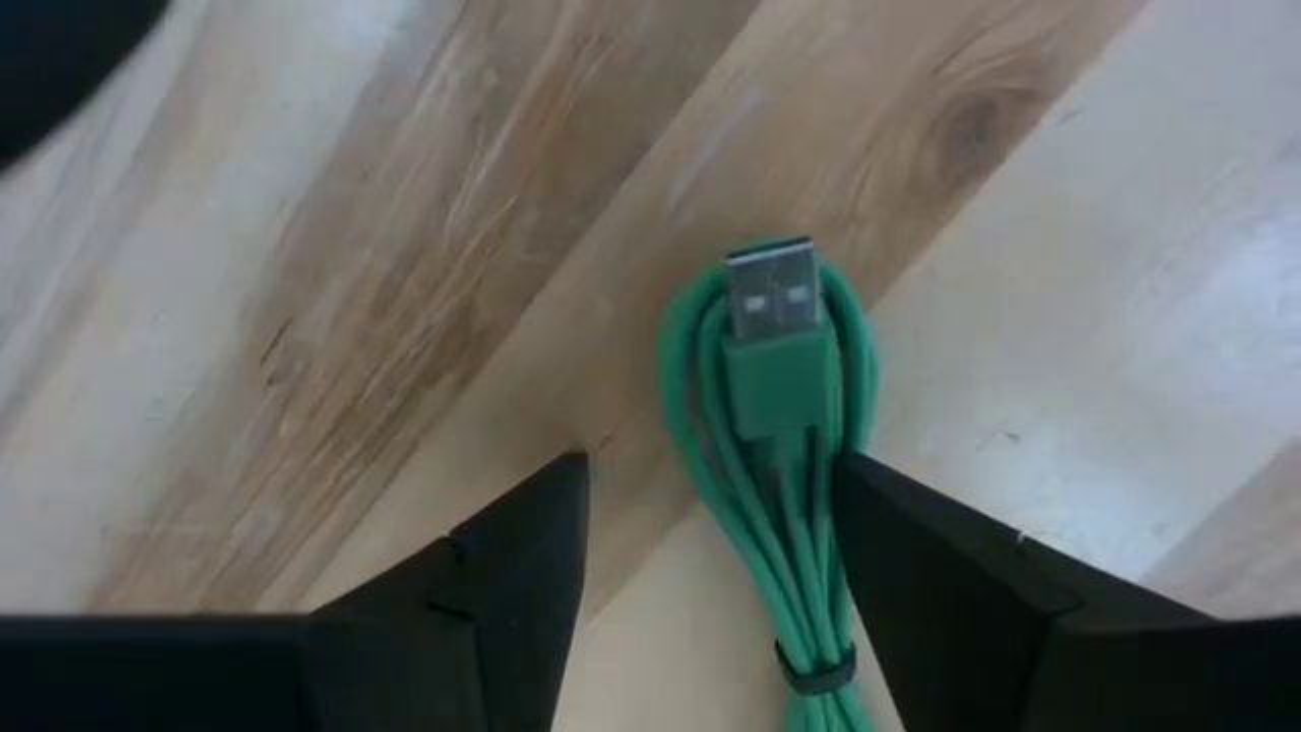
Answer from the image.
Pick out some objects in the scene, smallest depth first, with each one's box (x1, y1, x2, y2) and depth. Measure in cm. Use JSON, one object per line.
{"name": "green usb cable", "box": [659, 238, 878, 732], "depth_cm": 9.4}
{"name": "black object", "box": [775, 643, 856, 695], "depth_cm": 11.2}

